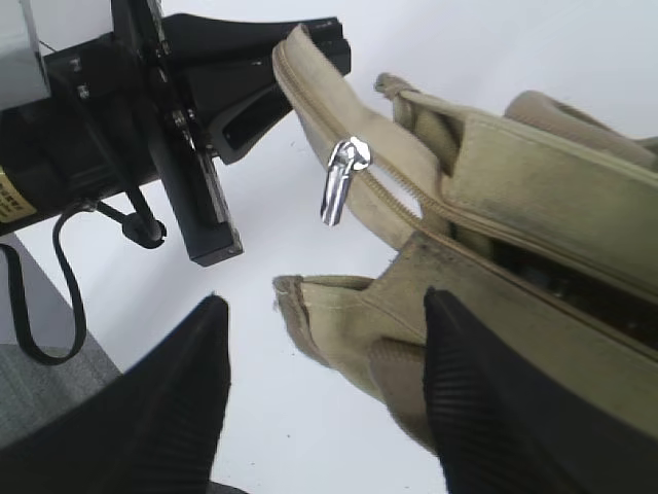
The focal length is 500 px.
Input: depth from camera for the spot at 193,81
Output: 19.5 cm.
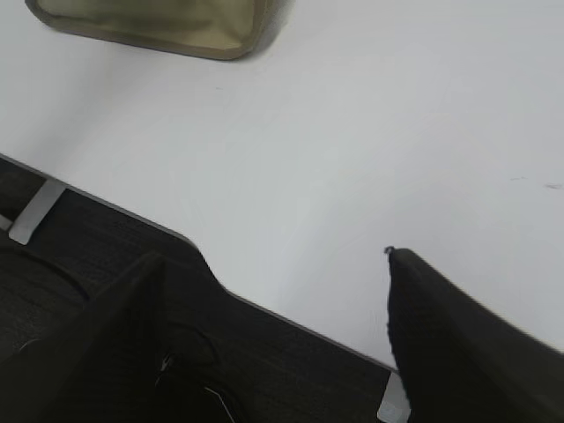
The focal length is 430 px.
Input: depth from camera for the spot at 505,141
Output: 35.3 cm.
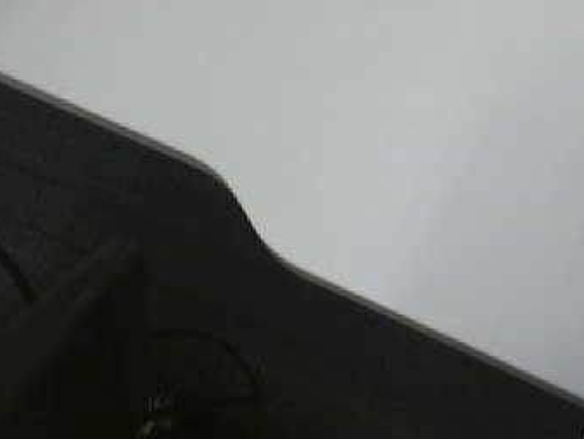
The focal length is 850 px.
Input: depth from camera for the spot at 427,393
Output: 102.0 cm.
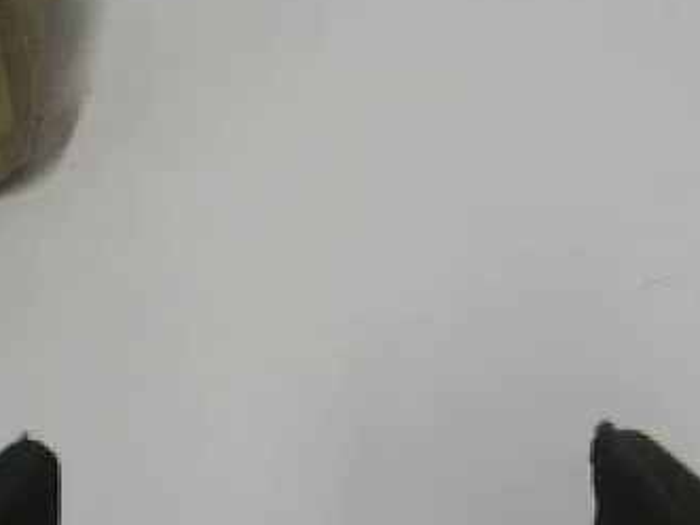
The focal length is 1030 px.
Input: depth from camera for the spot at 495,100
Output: 43.4 cm.
